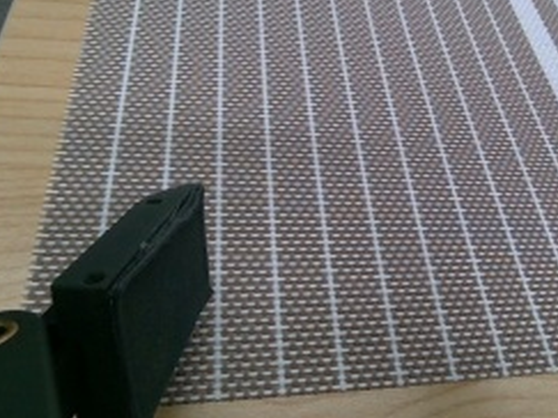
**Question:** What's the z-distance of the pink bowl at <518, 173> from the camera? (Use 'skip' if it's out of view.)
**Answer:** skip

**Question:** Which of the two, the point at <453, 76> or the point at <483, 361>, is further from the camera?
**Answer:** the point at <453, 76>

